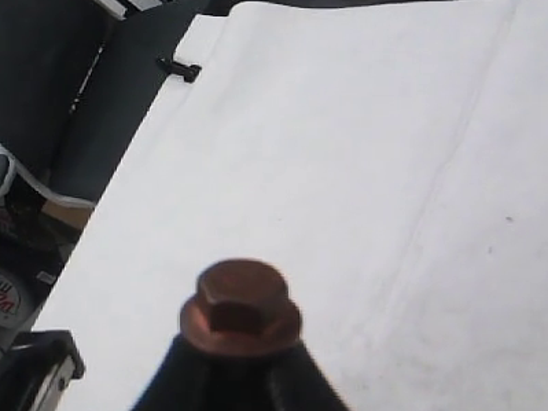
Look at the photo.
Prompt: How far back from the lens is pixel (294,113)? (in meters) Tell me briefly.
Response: Relative to the camera, pixel (294,113) sits at a depth of 0.620 m.

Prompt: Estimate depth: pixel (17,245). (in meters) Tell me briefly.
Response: Pixel (17,245) sits 2.042 m from the camera.

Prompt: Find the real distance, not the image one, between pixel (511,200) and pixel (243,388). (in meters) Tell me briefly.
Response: Pixel (511,200) and pixel (243,388) sit about 0.383 m from each other.

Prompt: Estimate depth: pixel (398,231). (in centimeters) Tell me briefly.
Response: Pixel (398,231) is at a depth of 49.5 cm.

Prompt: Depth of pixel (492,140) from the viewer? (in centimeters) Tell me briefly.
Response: Along the camera's viewing axis, pixel (492,140) is 48.1 cm out.

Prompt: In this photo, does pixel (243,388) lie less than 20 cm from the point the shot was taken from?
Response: yes

